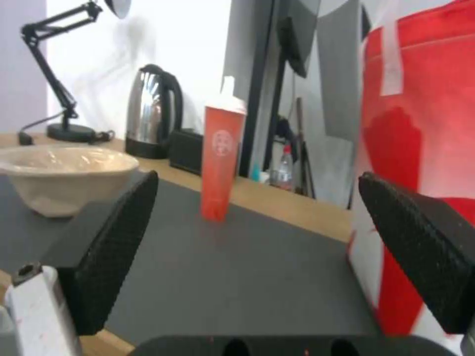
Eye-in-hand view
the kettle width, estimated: 191 mm
